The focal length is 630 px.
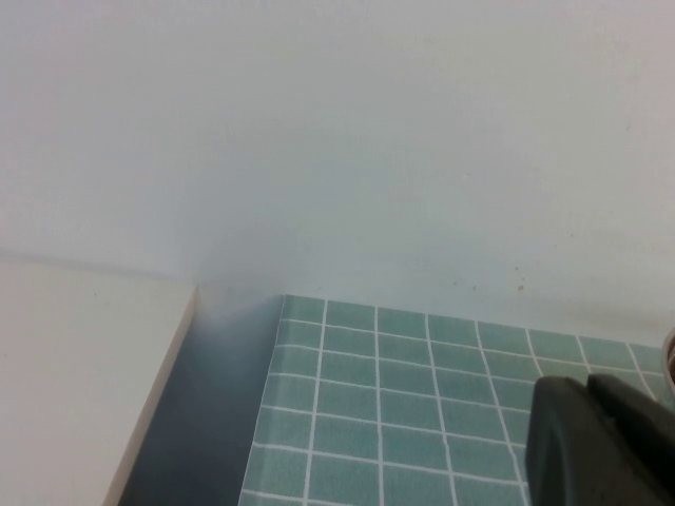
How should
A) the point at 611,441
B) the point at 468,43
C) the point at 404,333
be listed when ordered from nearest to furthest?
the point at 611,441 → the point at 468,43 → the point at 404,333

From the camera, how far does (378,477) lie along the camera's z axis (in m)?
0.452

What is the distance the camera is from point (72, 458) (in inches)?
17.36

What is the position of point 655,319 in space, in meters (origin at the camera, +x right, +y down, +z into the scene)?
(0.311, 0.057, 0.621)

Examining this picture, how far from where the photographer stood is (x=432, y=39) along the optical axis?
51.5cm

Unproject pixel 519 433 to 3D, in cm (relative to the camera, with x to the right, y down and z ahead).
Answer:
(14.9, 13.8, 51.4)

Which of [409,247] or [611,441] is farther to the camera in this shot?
[409,247]

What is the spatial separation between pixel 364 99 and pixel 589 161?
20.1 cm

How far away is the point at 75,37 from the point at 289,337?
0.319 meters

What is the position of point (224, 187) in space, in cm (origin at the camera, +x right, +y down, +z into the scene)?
(-10.3, -7.0, 59.9)

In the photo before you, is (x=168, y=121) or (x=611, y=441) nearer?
(x=611, y=441)

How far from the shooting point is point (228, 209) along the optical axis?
610 mm

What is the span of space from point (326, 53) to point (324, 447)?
31.5 cm

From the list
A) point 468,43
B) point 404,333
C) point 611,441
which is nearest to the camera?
point 611,441

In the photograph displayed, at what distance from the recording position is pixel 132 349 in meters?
0.562

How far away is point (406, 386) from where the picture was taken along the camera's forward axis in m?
0.552

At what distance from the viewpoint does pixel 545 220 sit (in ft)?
1.916

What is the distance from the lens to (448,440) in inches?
19.57

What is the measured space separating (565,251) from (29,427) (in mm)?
473

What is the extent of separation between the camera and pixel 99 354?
1.801 ft

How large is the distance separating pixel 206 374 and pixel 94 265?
0.556 ft

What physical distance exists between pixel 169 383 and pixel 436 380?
31.9 cm

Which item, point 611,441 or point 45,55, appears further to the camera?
point 45,55
